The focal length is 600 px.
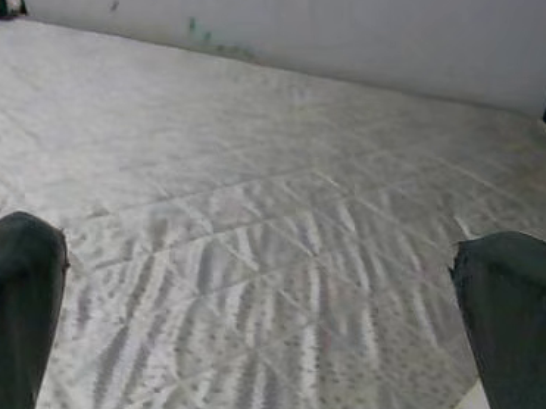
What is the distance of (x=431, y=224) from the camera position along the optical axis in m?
0.924

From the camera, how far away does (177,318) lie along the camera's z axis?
63.6cm

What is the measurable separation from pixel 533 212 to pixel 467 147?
215 mm

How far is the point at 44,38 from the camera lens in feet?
4.097

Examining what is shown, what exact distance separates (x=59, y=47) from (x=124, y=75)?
0.598ft

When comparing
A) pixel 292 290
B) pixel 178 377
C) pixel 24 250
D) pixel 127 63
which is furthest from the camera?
pixel 127 63

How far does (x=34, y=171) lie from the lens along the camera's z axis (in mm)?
816

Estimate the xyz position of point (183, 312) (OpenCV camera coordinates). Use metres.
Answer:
(-0.099, 0.119, 0.645)

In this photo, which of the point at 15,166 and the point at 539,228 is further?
the point at 539,228

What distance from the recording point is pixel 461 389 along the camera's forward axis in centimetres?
64.4

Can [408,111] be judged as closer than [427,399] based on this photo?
No

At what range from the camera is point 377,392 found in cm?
61.4

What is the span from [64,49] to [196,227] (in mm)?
658

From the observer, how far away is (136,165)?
2.912 feet

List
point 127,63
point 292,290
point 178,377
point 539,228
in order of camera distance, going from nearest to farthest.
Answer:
point 178,377 → point 292,290 → point 539,228 → point 127,63

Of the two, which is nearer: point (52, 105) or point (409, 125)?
point (52, 105)

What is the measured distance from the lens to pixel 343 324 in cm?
68.9

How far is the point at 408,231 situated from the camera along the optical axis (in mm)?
890

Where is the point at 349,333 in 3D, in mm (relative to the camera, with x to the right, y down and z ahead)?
(85, 146, 680)

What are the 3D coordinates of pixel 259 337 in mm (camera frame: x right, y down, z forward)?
(-15, 144, 639)

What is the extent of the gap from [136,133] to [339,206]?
35.3cm

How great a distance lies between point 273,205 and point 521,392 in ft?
2.585
